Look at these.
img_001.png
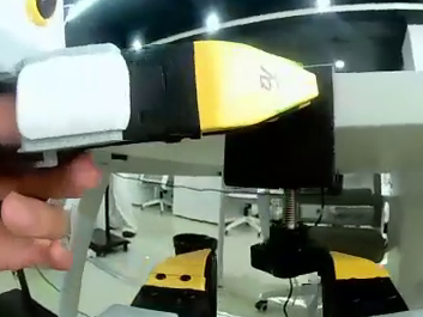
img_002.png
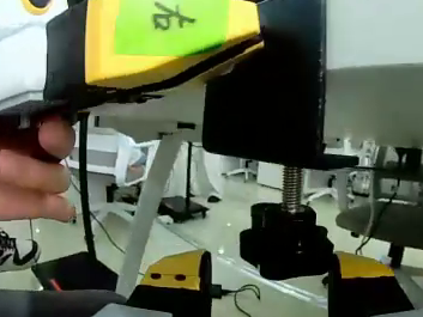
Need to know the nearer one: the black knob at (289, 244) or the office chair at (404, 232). black knob
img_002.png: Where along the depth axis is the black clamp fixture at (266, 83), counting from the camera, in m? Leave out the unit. 0.07
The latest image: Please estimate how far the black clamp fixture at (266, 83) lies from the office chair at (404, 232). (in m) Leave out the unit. 0.94
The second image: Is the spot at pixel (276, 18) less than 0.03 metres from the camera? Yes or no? No
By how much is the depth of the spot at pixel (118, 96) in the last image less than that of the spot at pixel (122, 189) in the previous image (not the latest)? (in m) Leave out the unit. 2.16
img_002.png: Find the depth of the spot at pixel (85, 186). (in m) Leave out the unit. 0.90
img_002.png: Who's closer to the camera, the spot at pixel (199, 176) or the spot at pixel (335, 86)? spot at pixel (335, 86)
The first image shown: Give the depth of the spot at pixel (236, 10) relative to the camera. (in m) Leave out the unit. 3.09
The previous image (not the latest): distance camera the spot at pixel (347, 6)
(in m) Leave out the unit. 2.34
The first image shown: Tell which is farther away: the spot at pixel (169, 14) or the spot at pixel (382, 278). spot at pixel (169, 14)
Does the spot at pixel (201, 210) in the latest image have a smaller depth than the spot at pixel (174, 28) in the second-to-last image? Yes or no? Yes
